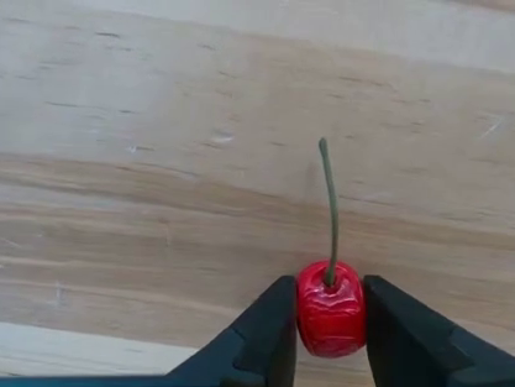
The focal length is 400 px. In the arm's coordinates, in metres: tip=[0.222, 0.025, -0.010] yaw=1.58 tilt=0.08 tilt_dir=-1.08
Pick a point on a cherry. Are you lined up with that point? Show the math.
Cherry: pixel (329, 310)
Going straight down, the gripper lands at: (332, 293)
Error right in the image ≈ -0.001 m
Error up in the image ≈ 0.002 m
Image right, in the arm's axes = (cos(yaw), sin(yaw)) = (cos(1.58), sin(1.58)) = (-0.009, 1.000)
Image up, in the arm's axes = (-sin(yaw), cos(yaw)) = (-1.000, -0.009)
Move = error right × image right + error up × image up = -0.001 × (-0.009, 1.000) + 0.002 × (-1.000, -0.009) = (-0.002, -0.001) m
New position = tip + move = (0.222, 0.025) + (-0.002, -0.001) = (0.220, 0.024) m
Length of the move = √((-0.002)² + (-0.001)²) = 0.002 m
Lined up (within 0.02 m)? 0.002 < 0.02, so yes
